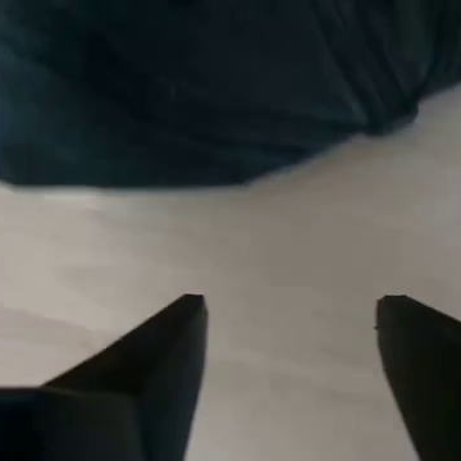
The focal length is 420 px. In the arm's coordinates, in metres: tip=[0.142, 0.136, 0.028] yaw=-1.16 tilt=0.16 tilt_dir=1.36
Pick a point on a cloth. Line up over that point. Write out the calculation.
Cloth: pixel (151, 94)
Where the gripper would land: (297, 250)
Error right in the picture ~ -0.054 m
Error up in the picture ~ 0.055 m
Picture right, in the arm's axes = (cos(yaw), sin(yaw)) = (cos(-1.16), sin(-1.16)) = (0.399, -0.917)
Picture up, in the arm's axes = (-sin(yaw), cos(yaw)) = (0.917, 0.399)
Move = error right * picture right + error up * picture up = -0.054 * (0.399, -0.917) + 0.055 * (0.917, 0.399) = (0.029, 0.071) m
Target = tip + move = (0.142, 0.136) + (0.029, 0.071) = (0.171, 0.207) m
Length of the move = sqrt(0.029**2 + 0.071**2) = 0.077 m
Lined up before the move (within 0.02 m)? 0.077 >= 0.02, so no
